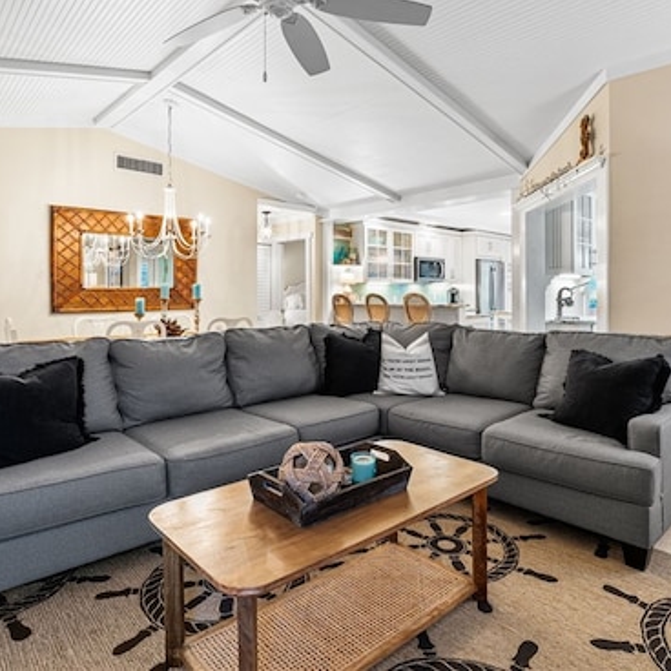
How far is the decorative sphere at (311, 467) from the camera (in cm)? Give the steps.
Endpoints: (278, 471), (346, 471)
Actual size ≈ 22.0 cm
Size in pixels = 346 − 278 = 68 px
Focal length ≈ 510 px
Distance = focal length × actual size ÷ size in pixels = 510 × 22.0 ÷ 68 = 165.0 cm
